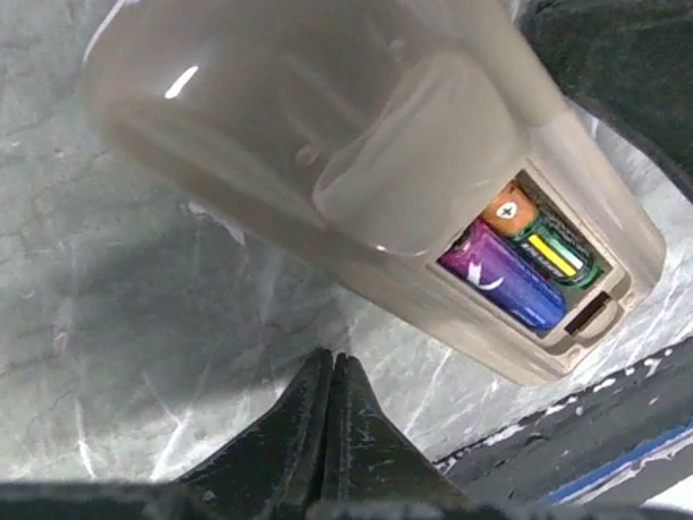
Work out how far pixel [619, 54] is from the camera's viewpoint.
Close to 10.4 cm.
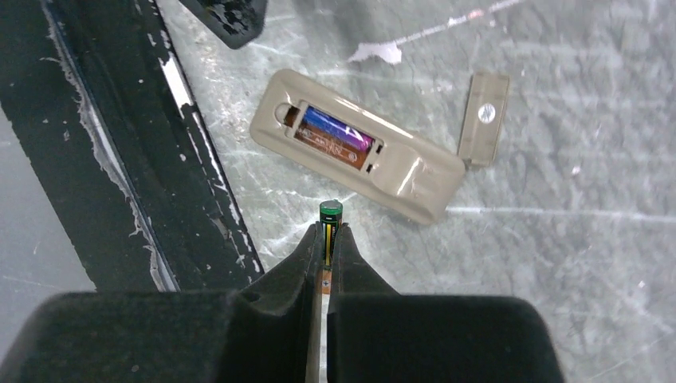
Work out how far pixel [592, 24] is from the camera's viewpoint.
Close to 21.3 cm.
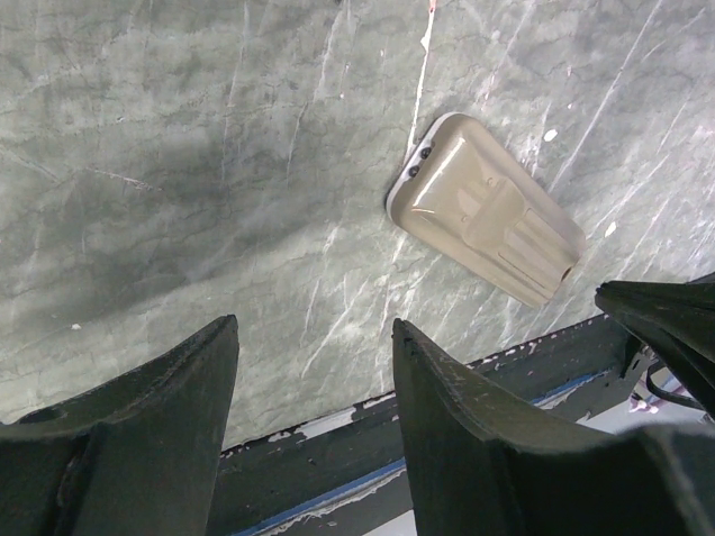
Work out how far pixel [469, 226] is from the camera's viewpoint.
Close to 19.5 cm.
